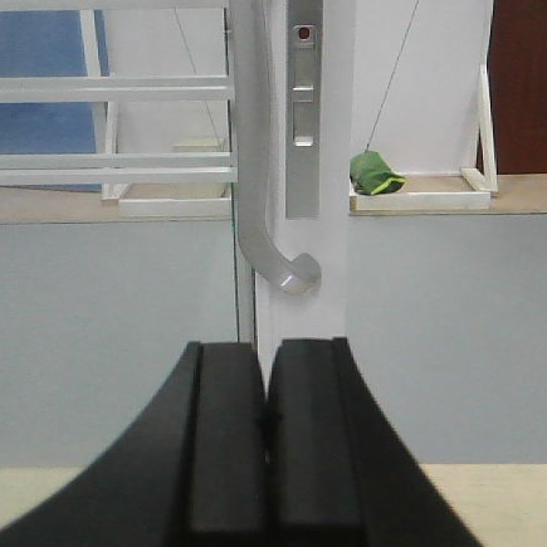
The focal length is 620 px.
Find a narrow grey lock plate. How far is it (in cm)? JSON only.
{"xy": [306, 14], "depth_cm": 44.1}
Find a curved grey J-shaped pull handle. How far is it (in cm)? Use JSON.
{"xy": [294, 277], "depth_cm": 49.3}
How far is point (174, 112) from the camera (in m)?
0.49
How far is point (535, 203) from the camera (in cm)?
283.2
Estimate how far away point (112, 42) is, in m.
0.48
